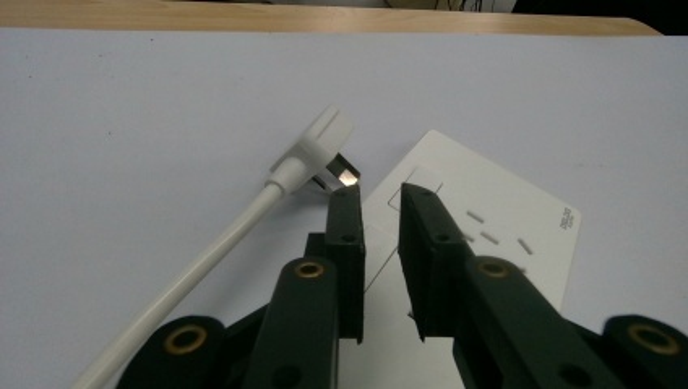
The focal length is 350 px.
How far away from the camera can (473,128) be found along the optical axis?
237mm

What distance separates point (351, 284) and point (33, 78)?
22.2 cm

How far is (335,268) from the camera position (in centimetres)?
7.1

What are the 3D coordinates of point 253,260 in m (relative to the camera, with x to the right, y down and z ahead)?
(-0.037, 0.028, 0.148)

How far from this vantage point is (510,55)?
0.325m

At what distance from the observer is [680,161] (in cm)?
26.0

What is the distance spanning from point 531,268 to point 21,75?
273 millimetres

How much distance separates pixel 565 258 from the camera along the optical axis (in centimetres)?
14.6

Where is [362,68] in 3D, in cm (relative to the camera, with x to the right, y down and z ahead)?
(1.5, -9.3, 26.2)

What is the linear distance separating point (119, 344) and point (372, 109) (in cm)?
18.5

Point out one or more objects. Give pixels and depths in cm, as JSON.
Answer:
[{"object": "white plug", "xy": [323, 140], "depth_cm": 15.1}]

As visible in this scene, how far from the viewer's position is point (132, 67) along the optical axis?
213 mm

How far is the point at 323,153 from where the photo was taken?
5.92 inches

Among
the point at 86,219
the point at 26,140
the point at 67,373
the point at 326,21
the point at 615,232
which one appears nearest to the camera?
the point at 67,373

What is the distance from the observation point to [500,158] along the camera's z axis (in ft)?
0.731

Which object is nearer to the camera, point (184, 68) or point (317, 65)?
point (184, 68)

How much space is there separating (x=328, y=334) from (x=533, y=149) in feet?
0.748

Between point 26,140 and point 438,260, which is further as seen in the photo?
point 26,140
